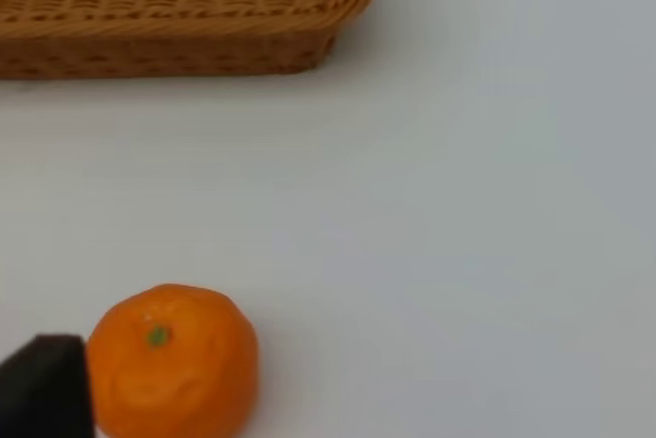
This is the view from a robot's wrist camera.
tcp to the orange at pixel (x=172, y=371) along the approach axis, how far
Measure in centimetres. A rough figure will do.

20 centimetres

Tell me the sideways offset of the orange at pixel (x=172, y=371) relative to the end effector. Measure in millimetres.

80 millimetres to the left

